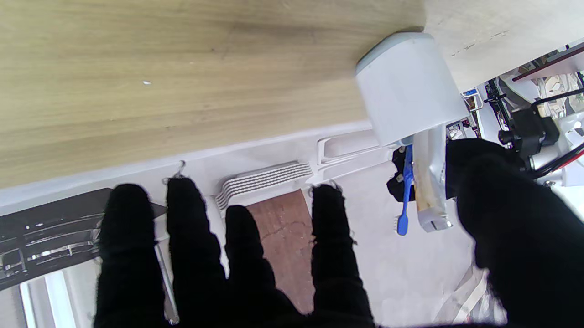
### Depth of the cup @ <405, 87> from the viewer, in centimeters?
27.4 centimeters

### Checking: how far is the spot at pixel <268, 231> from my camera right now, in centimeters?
57.1 centimeters

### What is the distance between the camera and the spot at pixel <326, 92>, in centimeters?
40.5 centimeters

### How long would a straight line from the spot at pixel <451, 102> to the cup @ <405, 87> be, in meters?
0.051 meters

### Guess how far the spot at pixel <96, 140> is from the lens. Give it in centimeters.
29.1 centimeters

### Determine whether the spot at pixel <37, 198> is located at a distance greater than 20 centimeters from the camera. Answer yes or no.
yes

